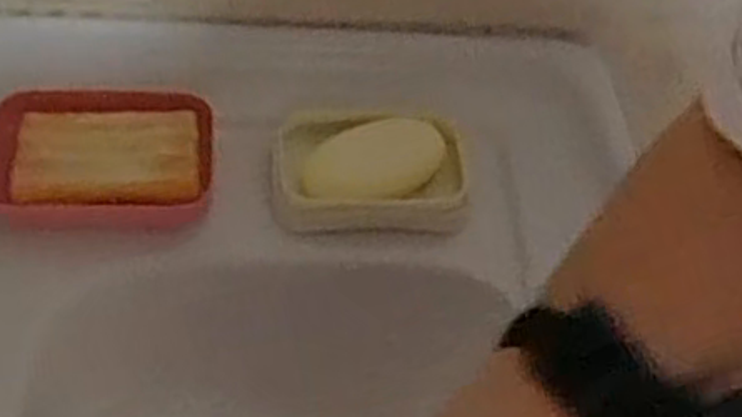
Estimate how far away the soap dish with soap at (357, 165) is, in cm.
61.9
